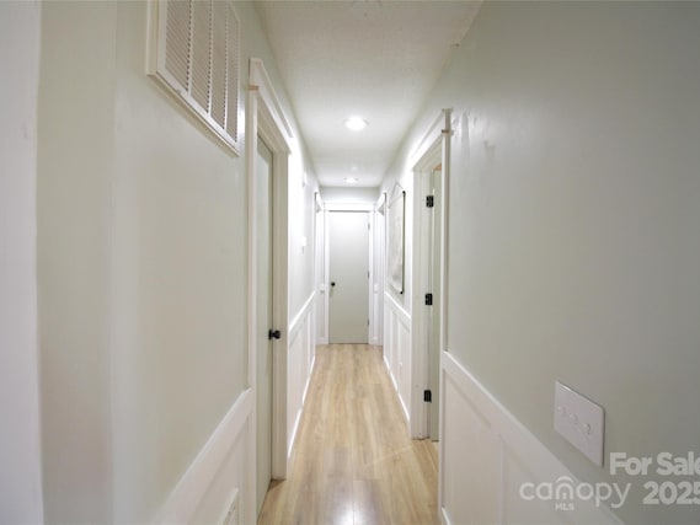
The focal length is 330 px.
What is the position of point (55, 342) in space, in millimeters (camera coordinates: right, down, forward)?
(-428, 116, 465)

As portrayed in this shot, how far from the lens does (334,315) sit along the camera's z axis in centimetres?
508

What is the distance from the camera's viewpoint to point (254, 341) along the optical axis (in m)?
1.26

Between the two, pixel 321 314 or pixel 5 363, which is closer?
pixel 5 363

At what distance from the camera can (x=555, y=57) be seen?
83 cm

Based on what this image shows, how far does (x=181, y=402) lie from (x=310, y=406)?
2.47 m

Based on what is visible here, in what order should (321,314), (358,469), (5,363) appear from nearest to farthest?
(5,363) → (358,469) → (321,314)

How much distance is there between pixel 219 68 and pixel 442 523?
2.18 m

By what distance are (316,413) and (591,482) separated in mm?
2442

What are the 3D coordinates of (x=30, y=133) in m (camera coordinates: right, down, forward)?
(-0.45, -0.18, 0.45)

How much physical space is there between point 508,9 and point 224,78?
93 cm

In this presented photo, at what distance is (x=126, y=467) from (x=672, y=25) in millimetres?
1135

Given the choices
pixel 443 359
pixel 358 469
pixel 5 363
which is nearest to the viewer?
pixel 5 363

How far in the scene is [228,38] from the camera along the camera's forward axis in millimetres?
917

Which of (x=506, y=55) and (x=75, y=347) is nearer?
(x=75, y=347)

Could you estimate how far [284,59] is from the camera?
5.36ft

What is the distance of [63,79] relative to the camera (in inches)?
18.3

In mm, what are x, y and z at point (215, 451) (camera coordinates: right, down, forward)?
(-368, 520, 885)

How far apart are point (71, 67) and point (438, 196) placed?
7.68 feet

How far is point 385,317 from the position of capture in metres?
3.97

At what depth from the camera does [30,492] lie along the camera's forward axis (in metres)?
0.45

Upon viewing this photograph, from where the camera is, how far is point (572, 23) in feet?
2.51

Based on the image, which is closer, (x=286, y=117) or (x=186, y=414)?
(x=186, y=414)
